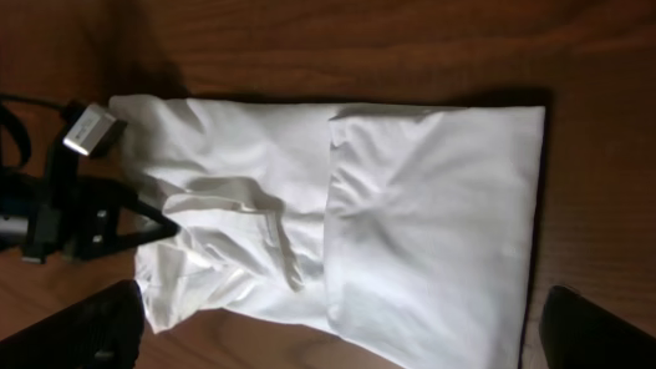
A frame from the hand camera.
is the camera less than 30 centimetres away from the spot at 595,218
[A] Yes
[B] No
A
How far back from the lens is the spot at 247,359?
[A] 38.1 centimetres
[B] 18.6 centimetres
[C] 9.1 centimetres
A
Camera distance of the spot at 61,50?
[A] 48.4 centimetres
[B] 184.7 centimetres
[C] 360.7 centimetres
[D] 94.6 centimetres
A
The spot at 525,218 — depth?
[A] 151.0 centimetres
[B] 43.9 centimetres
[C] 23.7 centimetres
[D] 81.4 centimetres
C
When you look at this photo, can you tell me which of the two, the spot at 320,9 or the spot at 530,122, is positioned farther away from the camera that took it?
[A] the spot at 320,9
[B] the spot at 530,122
A
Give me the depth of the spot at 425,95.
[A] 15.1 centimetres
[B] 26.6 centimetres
B
